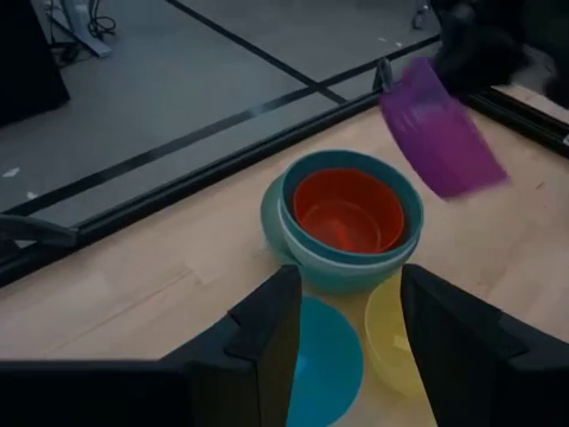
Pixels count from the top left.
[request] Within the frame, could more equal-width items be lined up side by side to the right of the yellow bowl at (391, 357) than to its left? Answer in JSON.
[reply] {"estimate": "no"}
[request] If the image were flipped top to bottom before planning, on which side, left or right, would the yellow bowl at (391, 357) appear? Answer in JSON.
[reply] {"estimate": "right"}
